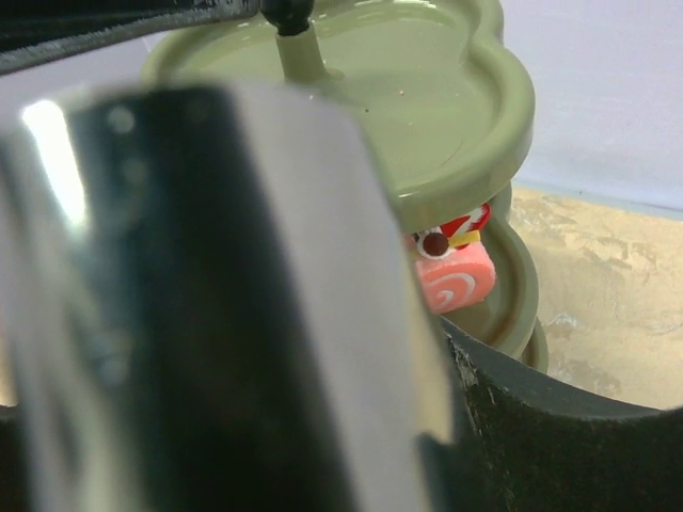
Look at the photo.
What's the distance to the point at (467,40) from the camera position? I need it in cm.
~21.4 cm
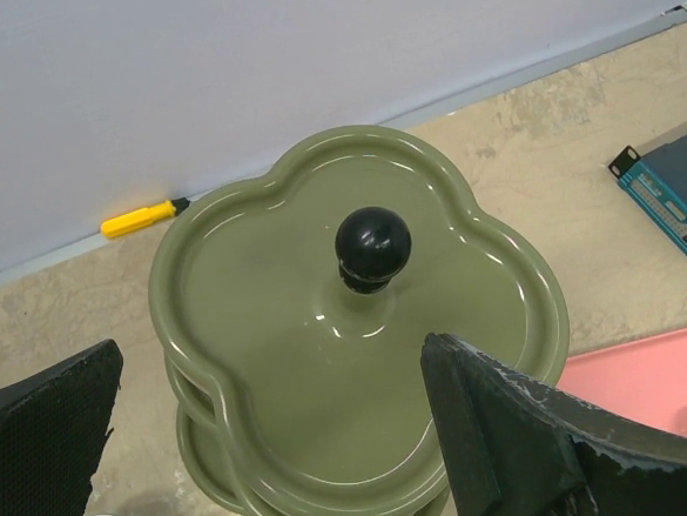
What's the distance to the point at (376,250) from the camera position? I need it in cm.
~19.3 cm
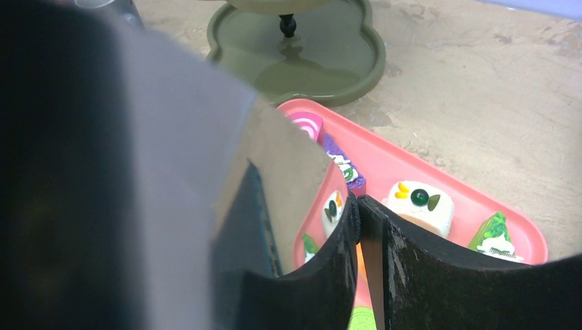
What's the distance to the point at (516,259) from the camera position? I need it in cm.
~24.1 cm
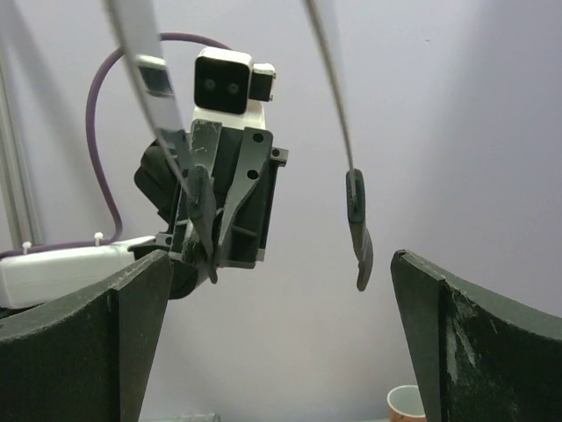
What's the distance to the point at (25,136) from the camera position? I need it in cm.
~68.5 cm
